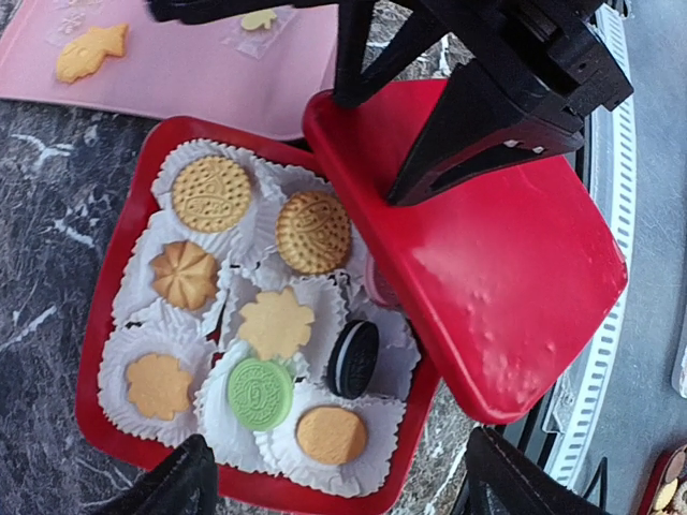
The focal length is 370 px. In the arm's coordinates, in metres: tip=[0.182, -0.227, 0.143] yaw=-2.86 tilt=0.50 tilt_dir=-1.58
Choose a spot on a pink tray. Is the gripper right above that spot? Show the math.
Pink tray: pixel (192, 75)
Spot straight below the gripper: (310, 366)
Offset right in the image ≈ -0.079 m
Offset up in the image ≈ 0.190 m
Image right, in the arm's axes = (cos(yaw), sin(yaw)) = (cos(-2.86), sin(-2.86)) = (-0.961, -0.278)
Image up, in the arm's axes = (-sin(yaw), cos(yaw)) = (0.278, -0.961)
Move = offset right × image right + offset up × image up = -0.079 × (-0.961, -0.278) + 0.190 × (0.278, -0.961) = (0.129, -0.161) m
New position = tip + move = (0.182, -0.227) + (0.129, -0.161) = (0.311, -0.388) m
Distance to move = √(0.129² + (-0.161)²) = 0.206 m
Lined up (within 0.02 m)? 0.206 ≥ 0.02, so no
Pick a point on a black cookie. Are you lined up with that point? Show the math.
Black cookie: pixel (352, 357)
Spot straight below the gripper: (310, 366)
Offset right in the image ≈ 0.020 m
Offset up in the image ≈ 0.008 m
Image right, in the arm's axes = (cos(yaw), sin(yaw)) = (cos(-2.86), sin(-2.86)) = (-0.961, -0.278)
Image up, in the arm's axes = (-sin(yaw), cos(yaw)) = (0.278, -0.961)
Move = offset right × image right + offset up × image up = 0.020 × (-0.961, -0.278) + 0.008 × (0.278, -0.961) = (-0.017, -0.013) m
New position = tip + move = (0.182, -0.227) + (-0.017, -0.013) = (0.165, -0.240) m
Distance to move = √((-0.017)² + (-0.013)²) = 0.021 m
Lined up (within 0.02 m)? 0.021 ≥ 0.02, so no
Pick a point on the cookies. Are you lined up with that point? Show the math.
Cookies: pixel (311, 232)
Spot straight below the gripper: (310, 366)
Offset right in the image ≈ 0.002 m
Offset up in the image ≈ 0.075 m
Image right, in the arm's axes = (cos(yaw), sin(yaw)) = (cos(-2.86), sin(-2.86)) = (-0.961, -0.278)
Image up, in the arm's axes = (-sin(yaw), cos(yaw)) = (0.278, -0.961)
Move = offset right × image right + offset up × image up = 0.002 × (-0.961, -0.278) + 0.075 × (0.278, -0.961) = (0.019, -0.073) m
New position = tip + move = (0.182, -0.227) + (0.019, -0.073) = (0.201, -0.300) m
Distance to move = √(0.019² + (-0.073)²) = 0.075 m
Lined up (within 0.02 m)? 0.075 ≥ 0.02, so no
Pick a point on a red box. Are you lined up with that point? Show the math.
Red box: pixel (103, 322)
Spot straight below the gripper: (310, 366)
Offset right in the image ≈ -0.117 m
Offset up in the image ≈ 0.027 m
Image right, in the arm's axes = (cos(yaw), sin(yaw)) = (cos(-2.86), sin(-2.86)) = (-0.961, -0.278)
Image up, in the arm's axes = (-sin(yaw), cos(yaw)) = (0.278, -0.961)
Move = offset right × image right + offset up × image up = -0.117 × (-0.961, -0.278) + 0.027 × (0.278, -0.961) = (0.120, 0.007) m
New position = tip + move = (0.182, -0.227) + (0.120, 0.007) = (0.302, -0.220) m
Distance to move = √(0.120² + 0.007²) = 0.120 m
Lined up (within 0.02 m)? 0.120 ≥ 0.02, so no
